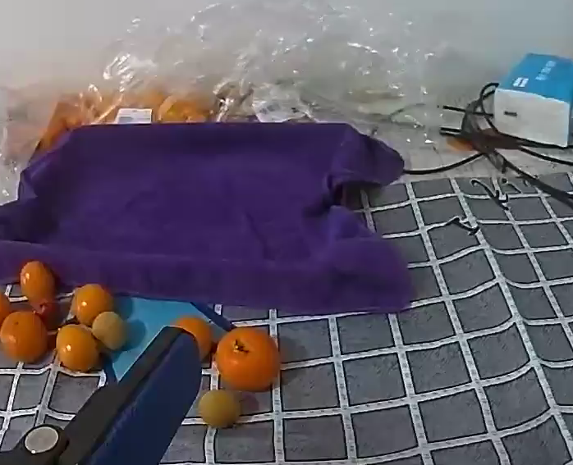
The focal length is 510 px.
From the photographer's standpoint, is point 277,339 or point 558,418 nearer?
point 558,418

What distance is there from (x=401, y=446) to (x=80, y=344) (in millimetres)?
226

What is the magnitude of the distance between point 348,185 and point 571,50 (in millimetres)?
417

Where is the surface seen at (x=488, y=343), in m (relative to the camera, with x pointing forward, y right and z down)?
(0.312, 0.131, 0.076)

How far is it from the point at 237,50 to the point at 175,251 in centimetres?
28.2

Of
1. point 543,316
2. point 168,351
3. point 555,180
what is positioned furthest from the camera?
point 555,180

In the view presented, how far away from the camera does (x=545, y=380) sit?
0.268m

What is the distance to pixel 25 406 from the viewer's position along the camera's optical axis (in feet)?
1.048

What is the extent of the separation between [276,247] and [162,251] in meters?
0.100

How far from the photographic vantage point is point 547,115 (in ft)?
1.558

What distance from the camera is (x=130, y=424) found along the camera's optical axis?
8.6 cm

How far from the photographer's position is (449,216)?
414 mm

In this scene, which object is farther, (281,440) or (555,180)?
(555,180)

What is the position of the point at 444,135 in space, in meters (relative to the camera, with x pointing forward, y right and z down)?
(0.527, 0.171, -0.106)

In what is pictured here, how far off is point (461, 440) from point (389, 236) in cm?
19.4

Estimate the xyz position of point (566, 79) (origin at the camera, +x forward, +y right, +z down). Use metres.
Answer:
(0.494, 0.315, -0.175)

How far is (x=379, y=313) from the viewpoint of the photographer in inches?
13.93

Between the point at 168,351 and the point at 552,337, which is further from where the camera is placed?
the point at 552,337

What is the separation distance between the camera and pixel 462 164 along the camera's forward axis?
1.584ft

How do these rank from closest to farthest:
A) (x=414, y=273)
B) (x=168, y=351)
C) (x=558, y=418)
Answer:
1. (x=168, y=351)
2. (x=558, y=418)
3. (x=414, y=273)

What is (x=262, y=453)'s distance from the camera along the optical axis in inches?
11.13

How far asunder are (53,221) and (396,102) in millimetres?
397

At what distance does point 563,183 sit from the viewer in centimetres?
44.1
